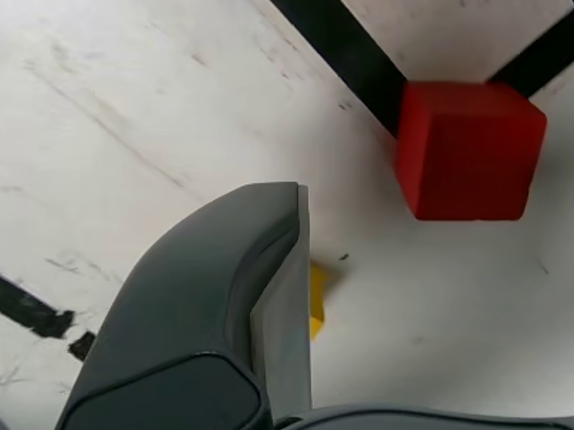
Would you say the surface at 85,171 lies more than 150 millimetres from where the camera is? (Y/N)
Y.

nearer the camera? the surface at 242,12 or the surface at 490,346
The surface at 242,12.

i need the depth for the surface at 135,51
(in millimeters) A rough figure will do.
211 millimetres.

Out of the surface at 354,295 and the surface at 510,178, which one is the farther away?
The surface at 354,295.

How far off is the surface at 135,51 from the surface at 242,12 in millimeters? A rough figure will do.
42 millimetres.

